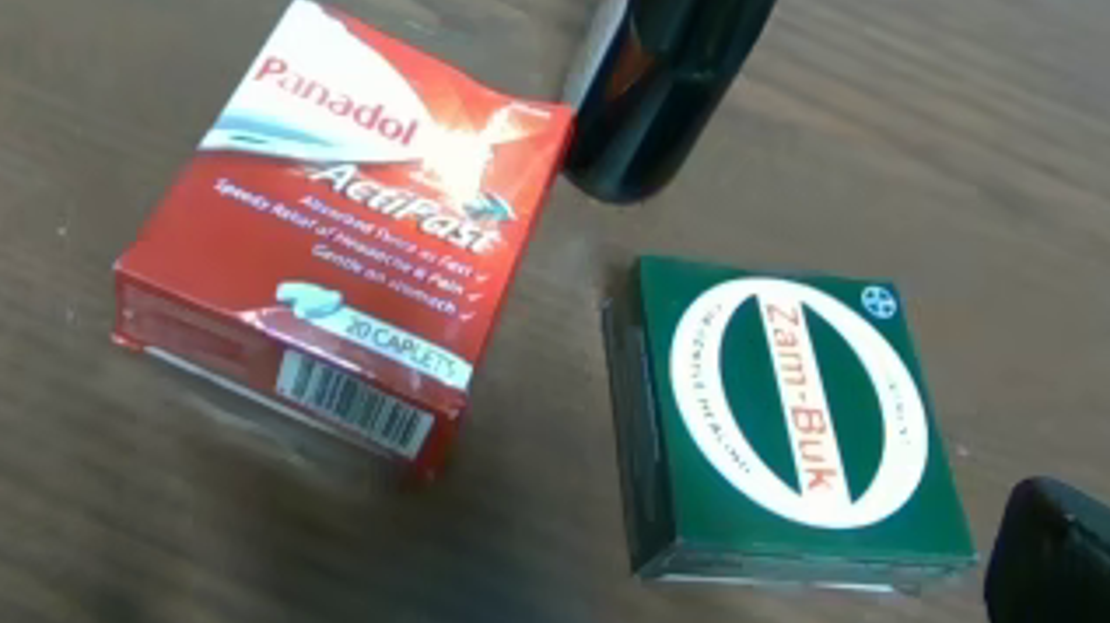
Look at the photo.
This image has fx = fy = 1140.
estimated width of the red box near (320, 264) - 68mm
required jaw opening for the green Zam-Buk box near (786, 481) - 65mm
